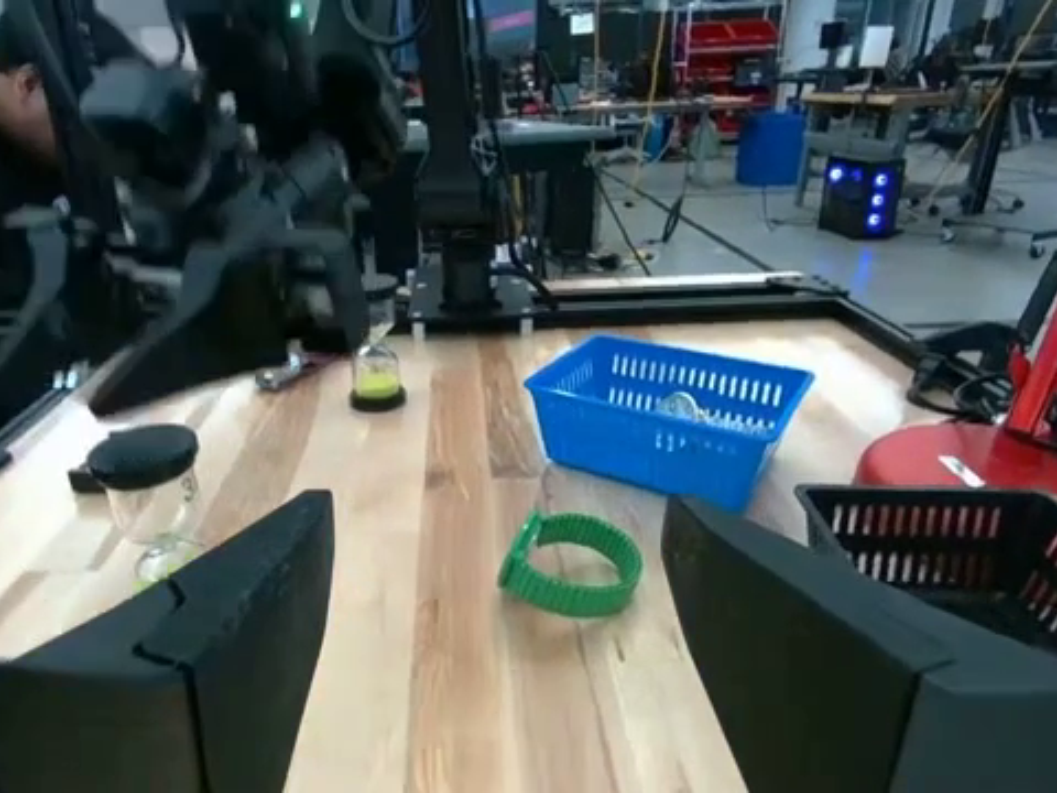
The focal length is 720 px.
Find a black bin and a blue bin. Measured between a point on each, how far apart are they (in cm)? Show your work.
Black bin: at (987, 551), depth: about 33.5 cm
Blue bin: at (668, 439), depth: about 41.8 cm
Gap in the image plane: about 13.4 cm
Depth gap = 41.8 - 33.5 = 8.3 cm
Straight-line distance = sqrt(gap in the image plane^2 + depth gap^2) = sqrt(13.4^2 + 8.3^2) = 15.8 cm
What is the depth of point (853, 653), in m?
0.07
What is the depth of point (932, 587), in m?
0.34
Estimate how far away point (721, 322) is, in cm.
72.0
